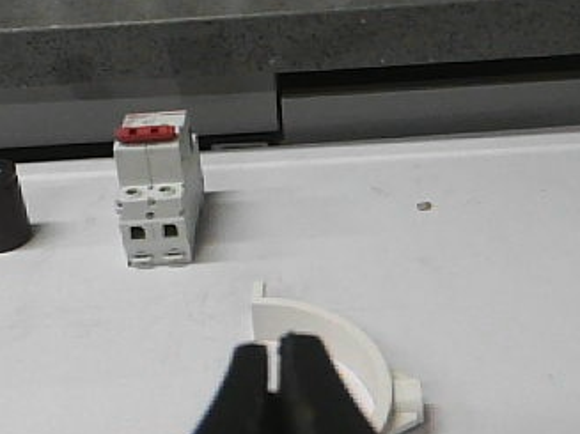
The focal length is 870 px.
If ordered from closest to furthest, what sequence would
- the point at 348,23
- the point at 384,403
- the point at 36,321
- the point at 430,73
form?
1. the point at 384,403
2. the point at 36,321
3. the point at 348,23
4. the point at 430,73

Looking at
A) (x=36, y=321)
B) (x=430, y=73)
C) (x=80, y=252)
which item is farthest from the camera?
(x=430, y=73)

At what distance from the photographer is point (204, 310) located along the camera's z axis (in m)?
0.430

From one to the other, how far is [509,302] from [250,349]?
1.079 feet

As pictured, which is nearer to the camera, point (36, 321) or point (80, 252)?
point (36, 321)

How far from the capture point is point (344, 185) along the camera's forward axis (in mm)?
527

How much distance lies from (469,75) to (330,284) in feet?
0.679

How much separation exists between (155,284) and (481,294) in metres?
0.164

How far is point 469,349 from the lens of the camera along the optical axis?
15.39 inches

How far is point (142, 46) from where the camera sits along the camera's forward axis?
539mm

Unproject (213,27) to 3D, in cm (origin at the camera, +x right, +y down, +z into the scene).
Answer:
(-4.7, -11.7, 53.3)

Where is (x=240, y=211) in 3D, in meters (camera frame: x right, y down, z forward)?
(-0.029, -0.003, 0.510)

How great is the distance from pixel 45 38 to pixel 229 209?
0.527 ft

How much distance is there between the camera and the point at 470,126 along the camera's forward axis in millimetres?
581

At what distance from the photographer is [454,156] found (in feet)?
1.795

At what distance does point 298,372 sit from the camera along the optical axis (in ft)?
0.336

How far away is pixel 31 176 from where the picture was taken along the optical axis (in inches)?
22.20

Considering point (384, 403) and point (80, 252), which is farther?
point (80, 252)

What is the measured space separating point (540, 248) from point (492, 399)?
4.60 inches

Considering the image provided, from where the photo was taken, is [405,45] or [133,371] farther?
[405,45]

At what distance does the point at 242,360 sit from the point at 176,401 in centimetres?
28.3

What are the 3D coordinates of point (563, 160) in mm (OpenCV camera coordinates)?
(166, -35, 534)

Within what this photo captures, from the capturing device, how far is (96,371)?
0.398 metres
